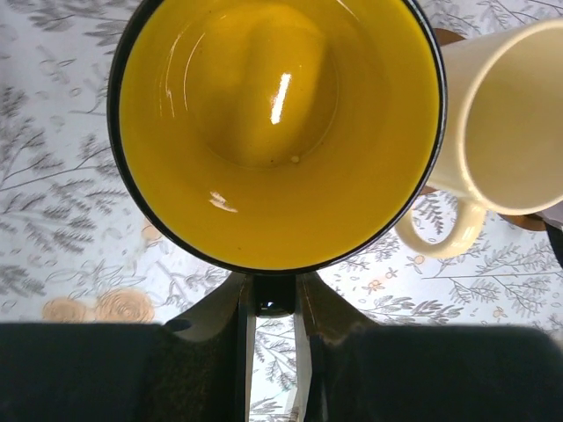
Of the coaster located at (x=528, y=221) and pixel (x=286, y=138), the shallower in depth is pixel (x=286, y=138).
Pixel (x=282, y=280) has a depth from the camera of 123 millimeters.
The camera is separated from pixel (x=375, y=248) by 267 millimeters.
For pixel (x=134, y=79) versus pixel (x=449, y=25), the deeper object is pixel (x=449, y=25).
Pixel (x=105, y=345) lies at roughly 33 millimeters from the camera.
